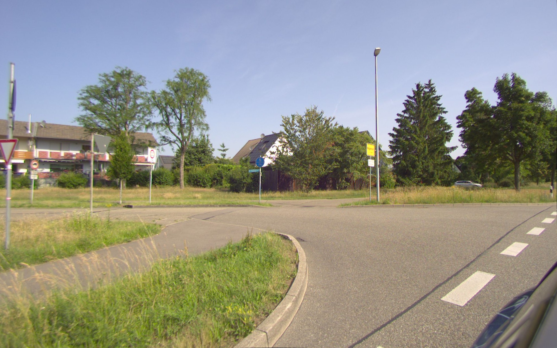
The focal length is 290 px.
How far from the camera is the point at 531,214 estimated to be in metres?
11.0

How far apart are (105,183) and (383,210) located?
37.6m

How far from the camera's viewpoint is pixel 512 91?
2334 cm

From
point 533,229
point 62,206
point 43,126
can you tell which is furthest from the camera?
point 43,126

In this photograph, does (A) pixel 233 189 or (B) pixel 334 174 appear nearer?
(A) pixel 233 189

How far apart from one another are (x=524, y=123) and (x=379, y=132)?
1455 centimetres

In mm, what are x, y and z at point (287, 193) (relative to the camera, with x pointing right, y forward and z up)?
(1066, 25023, -1898)

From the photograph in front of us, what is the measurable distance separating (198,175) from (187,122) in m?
6.64

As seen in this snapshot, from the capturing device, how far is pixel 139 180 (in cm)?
3786

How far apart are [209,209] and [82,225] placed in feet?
24.1

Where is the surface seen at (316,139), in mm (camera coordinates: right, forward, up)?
(3984, 27823, 2921)

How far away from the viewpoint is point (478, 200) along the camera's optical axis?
15.0 metres

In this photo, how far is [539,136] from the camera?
22350mm

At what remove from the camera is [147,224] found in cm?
856

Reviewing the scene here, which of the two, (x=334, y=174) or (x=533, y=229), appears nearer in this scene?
(x=533, y=229)

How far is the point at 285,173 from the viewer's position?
30.7 m

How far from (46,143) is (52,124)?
4.52 m

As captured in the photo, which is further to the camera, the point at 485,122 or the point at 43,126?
the point at 43,126

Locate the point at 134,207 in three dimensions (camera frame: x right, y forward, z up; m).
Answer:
(-8.09, 16.60, -2.05)

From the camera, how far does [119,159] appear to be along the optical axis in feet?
60.2

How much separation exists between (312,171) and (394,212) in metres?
14.7

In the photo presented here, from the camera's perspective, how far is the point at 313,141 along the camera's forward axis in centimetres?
2563

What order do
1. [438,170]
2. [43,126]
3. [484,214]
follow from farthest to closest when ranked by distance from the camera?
1. [43,126]
2. [438,170]
3. [484,214]
